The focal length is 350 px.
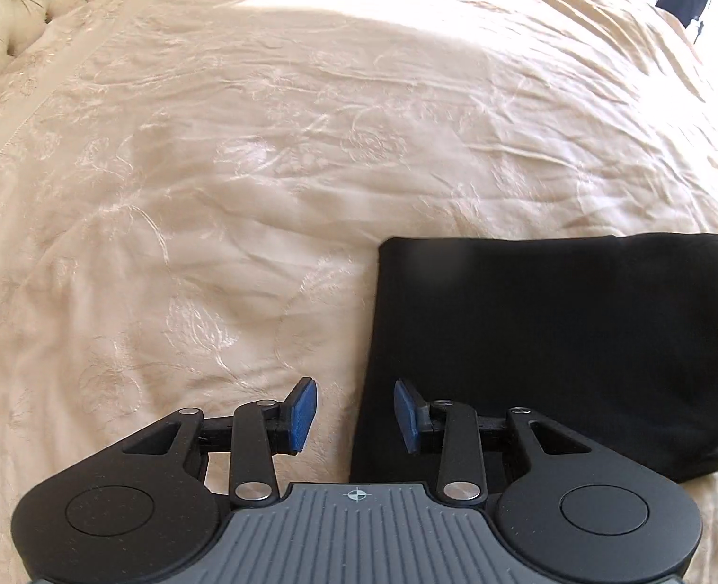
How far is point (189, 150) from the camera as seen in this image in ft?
0.883

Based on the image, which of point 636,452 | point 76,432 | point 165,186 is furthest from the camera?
point 165,186

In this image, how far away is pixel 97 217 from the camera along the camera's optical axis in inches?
9.51

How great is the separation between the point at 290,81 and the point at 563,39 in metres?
0.516

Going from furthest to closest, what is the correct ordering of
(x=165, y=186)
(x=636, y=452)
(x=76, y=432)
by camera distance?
(x=165, y=186) > (x=76, y=432) > (x=636, y=452)

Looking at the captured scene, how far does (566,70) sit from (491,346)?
448 millimetres

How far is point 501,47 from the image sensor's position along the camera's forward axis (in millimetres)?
377

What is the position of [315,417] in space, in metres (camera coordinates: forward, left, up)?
(0.180, 0.023, -0.068)

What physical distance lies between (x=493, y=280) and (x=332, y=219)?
4.44 inches

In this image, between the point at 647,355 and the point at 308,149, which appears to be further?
the point at 308,149

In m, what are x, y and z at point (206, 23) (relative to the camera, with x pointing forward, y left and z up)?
(0.428, 0.259, 0.462)

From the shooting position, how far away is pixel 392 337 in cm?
19.5

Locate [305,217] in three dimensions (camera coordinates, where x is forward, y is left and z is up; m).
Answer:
(0.235, 0.036, 0.051)

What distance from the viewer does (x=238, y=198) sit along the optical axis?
24.2 centimetres

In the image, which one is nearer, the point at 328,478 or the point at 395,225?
the point at 328,478

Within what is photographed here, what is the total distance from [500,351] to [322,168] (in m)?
0.182

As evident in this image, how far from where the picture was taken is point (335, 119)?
0.935ft

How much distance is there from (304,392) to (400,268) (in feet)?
0.373

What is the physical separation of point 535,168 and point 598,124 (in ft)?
0.506

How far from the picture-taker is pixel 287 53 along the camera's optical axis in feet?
1.155

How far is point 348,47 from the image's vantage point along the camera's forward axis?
0.358 m

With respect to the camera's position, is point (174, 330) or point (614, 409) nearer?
point (614, 409)

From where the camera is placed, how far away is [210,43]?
38.6cm
